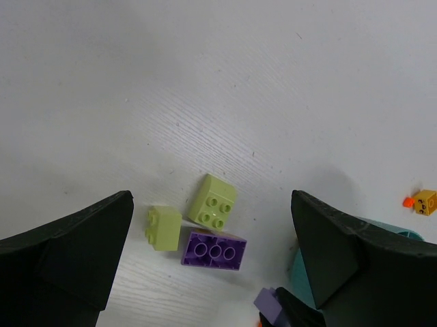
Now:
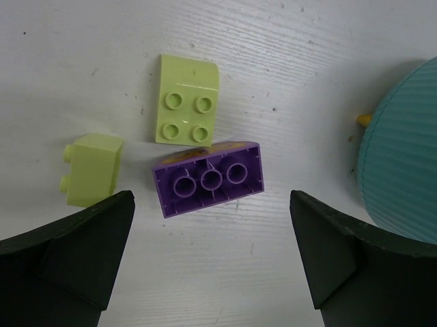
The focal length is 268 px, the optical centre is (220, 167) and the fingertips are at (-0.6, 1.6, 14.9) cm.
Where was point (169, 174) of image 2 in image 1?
[196, 239]
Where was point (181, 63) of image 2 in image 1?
[219, 183]
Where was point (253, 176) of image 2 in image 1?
[236, 259]
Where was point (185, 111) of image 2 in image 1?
[215, 209]
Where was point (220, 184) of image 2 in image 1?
[218, 256]
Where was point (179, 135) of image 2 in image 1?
[209, 221]
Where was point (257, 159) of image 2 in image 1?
[242, 249]
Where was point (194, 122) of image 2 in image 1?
[217, 216]
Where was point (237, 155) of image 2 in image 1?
[232, 242]
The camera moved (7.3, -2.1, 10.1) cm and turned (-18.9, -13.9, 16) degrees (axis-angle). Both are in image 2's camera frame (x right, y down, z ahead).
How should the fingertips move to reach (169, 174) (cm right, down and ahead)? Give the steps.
Same point in image 1: (196, 239)
Lens distortion: small
Without the rotation = (196, 239) rotated by (18.9, 13.9, -16) degrees = (269, 145)
Parallax in x = 269 - 169 = 100 px
Pixels from centre = 269 - 220 = 49 px
Depth = (focal length * move right - pixels from centre * move ahead) / parallax = (268 * 7.3 - 49 * 10.1) / 100 = (1956.4 - 494.9) / 100 = 1461.5 / 100 = 14.6 cm
Right of the camera = (x - centre x) * depth / focal length = (169 - 220) * 14.6 / 268 = -2.8 cm
Down from the camera = (y - centre y) * depth / focal length = (174 - 167) * 14.6 / 268 = 0.4 cm
Offset = (right, down, depth) - fingertips = (-2.8, 0.4, 14.6) - (-0.6, 1.6, 14.9) = (-2.2, -1.2, -0.3) cm
Between the fingers? maybe
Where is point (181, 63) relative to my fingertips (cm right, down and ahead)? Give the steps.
Same point in image 1: (219, 183)
Lens distortion: small
Without the rotation = (219, 183) rotated by (18.9, 13.9, -16) degrees = (278, 83)
Parallax in x = 278 - 181 = 97 px
Pixels from centre = 278 - 220 = 58 px
Depth = (focal length * move right - pixels from centre * move ahead) / parallax = (268 * 7.3 - 58 * 10.1) / 97 = (1956.4 - 585.8) / 97 = 1370.6 / 97 = 14.1 cm
Right of the camera = (x - centre x) * depth / focal length = (181 - 220) * 14.1 / 268 = -2.1 cm
Down from the camera = (y - centre y) * depth / focal length = (63 - 167) * 14.1 / 268 = -5.5 cm
Offset = (right, down, depth) - fingertips = (-2.1, -5.5, 14.1) - (-0.6, 1.6, 14.9) = (-1.5, -7.1, -0.8) cm
Between the fingers? no
